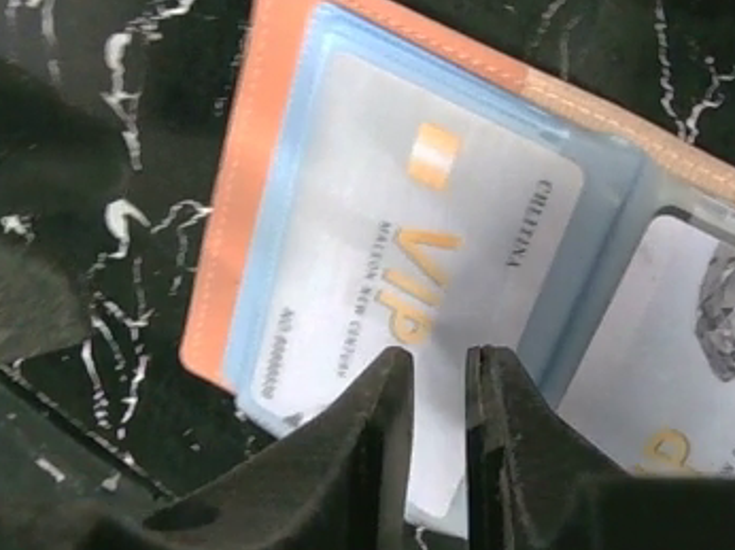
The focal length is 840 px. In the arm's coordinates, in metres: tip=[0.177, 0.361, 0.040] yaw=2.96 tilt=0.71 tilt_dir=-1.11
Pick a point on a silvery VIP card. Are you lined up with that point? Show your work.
Silvery VIP card: at (428, 211)
Where the gripper would land if lowered vertically: (472, 334)
Offset right in the picture: about -0.009 m
Offset up in the picture: about 0.023 m
Picture right, in the arm's axes = (cos(yaw), sin(yaw)) = (cos(2.96), sin(2.96)) = (-0.984, 0.181)
Picture up, in the arm's axes = (-sin(yaw), cos(yaw)) = (-0.181, -0.984)
Move = offset right * picture right + offset up * picture up = -0.009 * (-0.984, 0.181) + 0.023 * (-0.181, -0.984) = (0.005, -0.024) m
New position = tip + move = (0.177, 0.361) + (0.005, -0.024) = (0.182, 0.337) m
Distance to move = sqrt(0.005^2 + (-0.024)^2) = 0.025 m
Lined up (within 0.02 m)? 0.025 >= 0.02, so no
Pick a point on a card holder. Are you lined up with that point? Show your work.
Card holder: at (706, 321)
Where the gripper would land if lowered vertically: (472, 334)
Offset right in the picture: about 0.044 m
Offset up in the picture: about 0.009 m
Picture right, in the arm's axes = (cos(yaw), sin(yaw)) = (cos(2.96), sin(2.96)) = (-0.984, 0.181)
Picture up, in the arm's axes = (-sin(yaw), cos(yaw)) = (-0.181, -0.984)
Move = offset right * picture right + offset up * picture up = 0.044 * (-0.984, 0.181) + 0.009 * (-0.181, -0.984) = (-0.045, -0.001) m
New position = tip + move = (0.177, 0.361) + (-0.045, -0.001) = (0.132, 0.360) m
Distance to move = sqrt((-0.045)^2 + (-0.001)^2) = 0.045 m
Lined up (within 0.02 m)? 0.045 >= 0.02, so no
